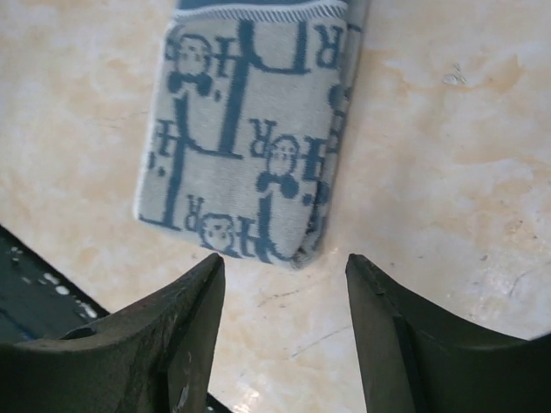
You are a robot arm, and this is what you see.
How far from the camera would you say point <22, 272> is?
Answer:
34.4cm
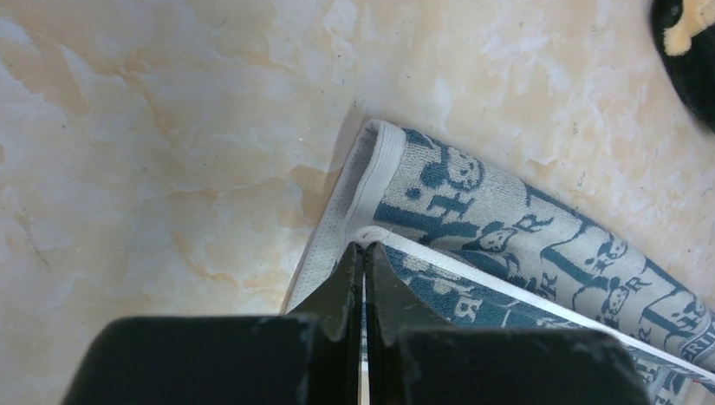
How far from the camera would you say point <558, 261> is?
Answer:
25.2cm
